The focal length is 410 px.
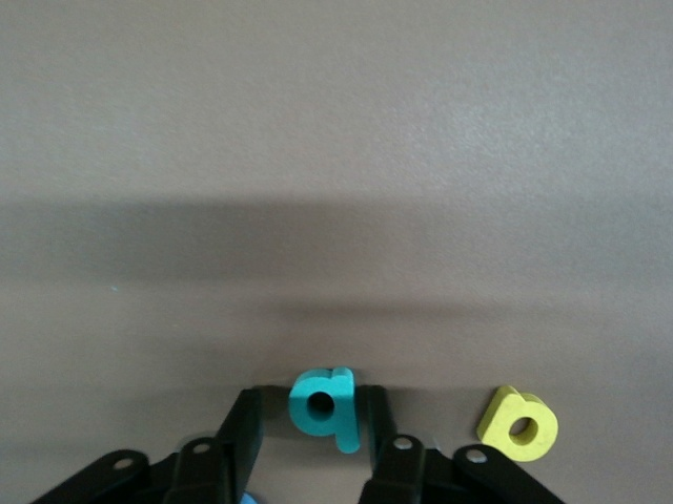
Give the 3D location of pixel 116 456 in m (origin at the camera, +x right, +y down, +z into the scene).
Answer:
(-0.060, 0.053, 0.108)

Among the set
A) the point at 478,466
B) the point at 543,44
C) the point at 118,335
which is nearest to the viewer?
the point at 478,466

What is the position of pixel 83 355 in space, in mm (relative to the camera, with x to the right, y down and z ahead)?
(-99, 38, 156)

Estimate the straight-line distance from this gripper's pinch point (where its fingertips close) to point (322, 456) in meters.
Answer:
0.018

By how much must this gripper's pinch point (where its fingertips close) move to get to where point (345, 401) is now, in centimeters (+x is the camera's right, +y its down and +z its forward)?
(1.2, -1.0, -1.7)

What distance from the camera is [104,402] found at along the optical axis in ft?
0.522

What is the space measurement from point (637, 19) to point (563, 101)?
32mm

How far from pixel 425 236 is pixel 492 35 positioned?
6.9 cm

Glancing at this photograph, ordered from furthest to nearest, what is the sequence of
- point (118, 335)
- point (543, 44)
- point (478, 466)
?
point (118, 335), point (543, 44), point (478, 466)

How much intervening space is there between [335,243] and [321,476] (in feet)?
0.309

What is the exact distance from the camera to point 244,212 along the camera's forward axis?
0.473ft

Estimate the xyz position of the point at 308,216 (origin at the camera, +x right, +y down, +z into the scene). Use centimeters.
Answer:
(-1.1, -1.4, 14.4)

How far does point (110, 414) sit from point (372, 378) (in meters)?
0.104

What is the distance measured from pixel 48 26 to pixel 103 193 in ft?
0.186

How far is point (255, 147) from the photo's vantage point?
5.53 inches

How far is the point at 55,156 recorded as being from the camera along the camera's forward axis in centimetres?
14.3

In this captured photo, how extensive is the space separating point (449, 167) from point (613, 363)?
9.6 cm

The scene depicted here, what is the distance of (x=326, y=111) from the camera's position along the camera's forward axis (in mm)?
138

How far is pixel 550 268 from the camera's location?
5.69 inches

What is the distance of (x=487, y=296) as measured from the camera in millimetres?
147

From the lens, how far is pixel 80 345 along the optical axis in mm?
155

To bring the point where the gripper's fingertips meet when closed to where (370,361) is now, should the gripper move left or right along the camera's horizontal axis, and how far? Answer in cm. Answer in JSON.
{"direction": "right", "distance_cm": 2.2}

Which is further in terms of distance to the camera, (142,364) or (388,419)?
(142,364)

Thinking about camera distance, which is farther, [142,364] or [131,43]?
[142,364]

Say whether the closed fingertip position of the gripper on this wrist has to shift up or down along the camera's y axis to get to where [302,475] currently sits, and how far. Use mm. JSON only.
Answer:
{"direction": "down", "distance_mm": 25}

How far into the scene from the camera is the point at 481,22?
0.131m
